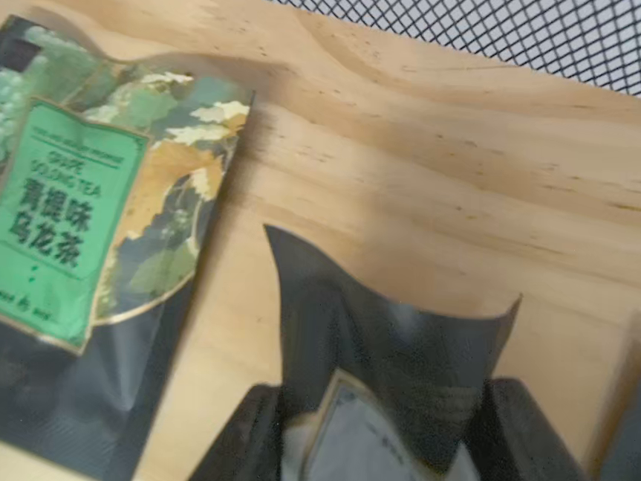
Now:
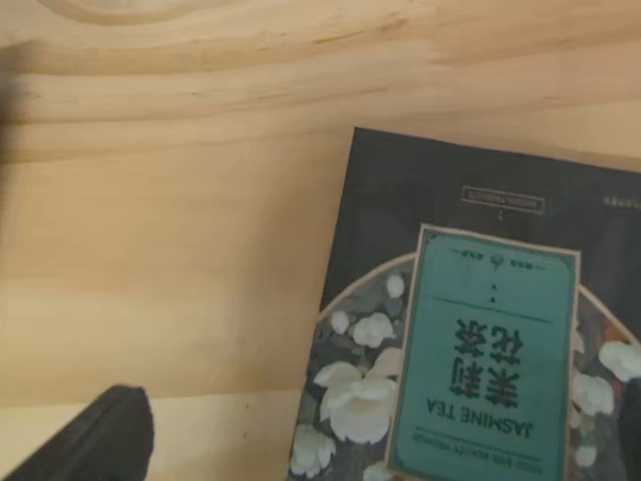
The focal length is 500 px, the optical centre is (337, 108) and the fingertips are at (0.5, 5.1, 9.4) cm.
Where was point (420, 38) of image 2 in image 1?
out of view
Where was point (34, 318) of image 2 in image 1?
[227, 399]
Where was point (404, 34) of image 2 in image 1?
out of view
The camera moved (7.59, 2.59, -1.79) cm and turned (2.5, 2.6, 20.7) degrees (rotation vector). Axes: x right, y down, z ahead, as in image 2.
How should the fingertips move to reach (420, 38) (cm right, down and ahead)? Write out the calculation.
Match in image 1: out of view, so can't triangulate
Estimated depth ~ 15.6 cm
Right of the camera ~ 2.6 cm
Down from the camera ~ -2.0 cm
Offset = (right, down, depth) - fingertips = (2.6, -2.0, 15.6) - (0.5, 5.1, 9.4) = (2.1, -7.1, 6.2) cm
Is that point where the fingertips would close? no
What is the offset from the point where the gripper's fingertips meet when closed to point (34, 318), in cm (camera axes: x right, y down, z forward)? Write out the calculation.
Match in image 1: (227, 399)
Lens distortion: small
Without the rotation = (227, 399) rotated by (-2.5, -2.6, -20.7) degrees = (318, 456)
Disparity in x = 318 - 34 = 284 px
Pixels from centre = 318 - 337 = -19 px
Depth = (focal length * move right - pixels from centre * move ahead) / disparity = (500 * 7.59 - (-19) * (-1.79)) / 284 = (3795 - 34.01) / 284 = 3760.99 / 284 = 13.2 cm
Right of the camera ~ -8.0 cm
Down from the camera ~ 5.2 cm
Offset = (right, down, depth) - fingertips = (-8.0, 5.2, 13.2) - (0.5, 5.1, 9.4) = (-8.5, 0.1, 3.8) cm
Is that point where the fingertips would close? no
